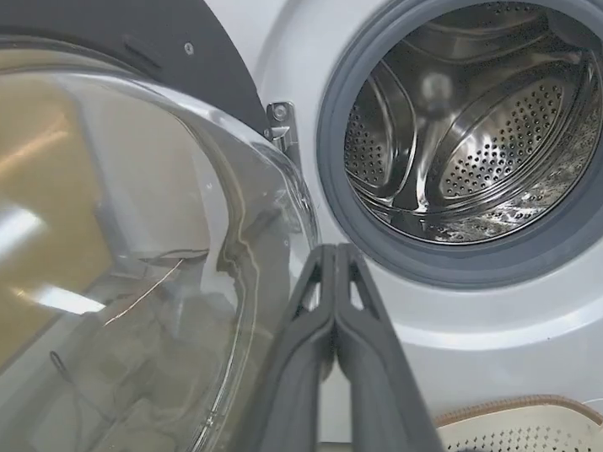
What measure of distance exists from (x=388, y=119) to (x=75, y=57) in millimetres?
635

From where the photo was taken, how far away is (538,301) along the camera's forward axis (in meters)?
0.474

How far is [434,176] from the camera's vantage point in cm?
81.8

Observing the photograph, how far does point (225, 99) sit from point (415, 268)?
0.982ft

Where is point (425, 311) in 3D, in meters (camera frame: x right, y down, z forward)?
(0.157, 0.109, 0.511)

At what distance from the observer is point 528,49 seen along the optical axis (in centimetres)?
66.5

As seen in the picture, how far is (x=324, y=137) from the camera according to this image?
43.0 cm

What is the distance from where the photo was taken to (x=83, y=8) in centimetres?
21.8

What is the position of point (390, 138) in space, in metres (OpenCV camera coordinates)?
(0.172, -0.170, 0.793)

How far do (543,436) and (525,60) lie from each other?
1.951ft

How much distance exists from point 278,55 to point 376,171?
1.518 feet

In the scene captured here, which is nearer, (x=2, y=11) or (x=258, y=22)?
(x=2, y=11)

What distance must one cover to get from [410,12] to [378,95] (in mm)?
402

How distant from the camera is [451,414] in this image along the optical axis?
20.59 inches

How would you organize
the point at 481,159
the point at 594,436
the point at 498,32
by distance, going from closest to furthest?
the point at 594,436 → the point at 498,32 → the point at 481,159

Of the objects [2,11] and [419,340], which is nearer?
[2,11]

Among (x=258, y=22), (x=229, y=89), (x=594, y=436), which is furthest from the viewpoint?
(x=594, y=436)

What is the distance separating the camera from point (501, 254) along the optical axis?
18.91 inches

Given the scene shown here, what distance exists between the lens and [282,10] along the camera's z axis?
369 millimetres

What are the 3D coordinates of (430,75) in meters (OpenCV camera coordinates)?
(0.235, -0.276, 0.737)

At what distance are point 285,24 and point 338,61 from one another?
5.9 cm

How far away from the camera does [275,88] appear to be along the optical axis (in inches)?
16.37

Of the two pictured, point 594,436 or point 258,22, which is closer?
point 258,22
